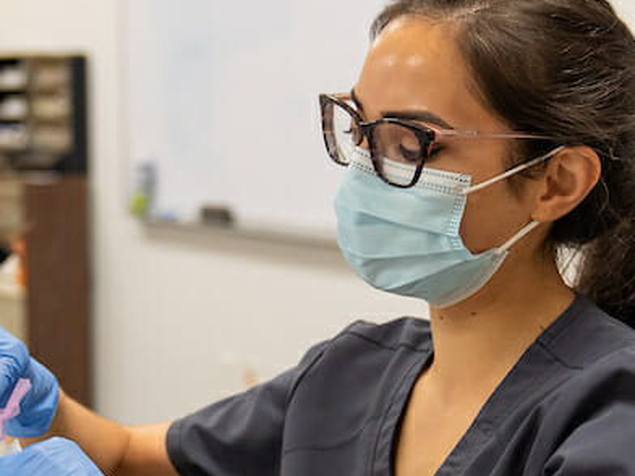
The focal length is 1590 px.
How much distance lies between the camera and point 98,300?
493 cm

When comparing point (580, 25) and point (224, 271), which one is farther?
point (224, 271)

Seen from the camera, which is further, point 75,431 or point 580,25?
point 75,431

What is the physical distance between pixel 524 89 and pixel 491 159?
7 centimetres

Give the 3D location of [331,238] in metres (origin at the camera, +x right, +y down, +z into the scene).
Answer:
(0.03, 0.00, 3.82)

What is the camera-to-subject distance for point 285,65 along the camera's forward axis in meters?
4.02

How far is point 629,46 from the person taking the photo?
56.5 inches

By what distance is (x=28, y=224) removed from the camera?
4758mm

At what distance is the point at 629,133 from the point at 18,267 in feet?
11.9

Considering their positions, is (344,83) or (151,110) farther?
(151,110)

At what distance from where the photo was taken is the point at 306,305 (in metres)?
3.98

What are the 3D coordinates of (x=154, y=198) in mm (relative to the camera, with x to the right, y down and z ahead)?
(-476, -117, 4625)

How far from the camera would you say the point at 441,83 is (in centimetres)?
140

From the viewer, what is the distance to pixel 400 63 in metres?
1.42

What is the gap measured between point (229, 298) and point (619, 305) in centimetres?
290

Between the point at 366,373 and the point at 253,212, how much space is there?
2.64 metres

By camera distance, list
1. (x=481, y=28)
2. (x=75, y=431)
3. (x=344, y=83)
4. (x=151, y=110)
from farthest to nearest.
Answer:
(x=151, y=110)
(x=344, y=83)
(x=75, y=431)
(x=481, y=28)

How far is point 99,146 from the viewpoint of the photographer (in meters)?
4.88

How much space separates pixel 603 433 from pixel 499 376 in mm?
185

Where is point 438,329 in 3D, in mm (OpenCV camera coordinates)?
(111, 85, 1487)

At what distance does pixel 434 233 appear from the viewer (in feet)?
4.68

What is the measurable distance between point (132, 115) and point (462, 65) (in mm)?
3355

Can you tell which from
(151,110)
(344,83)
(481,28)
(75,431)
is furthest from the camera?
(151,110)
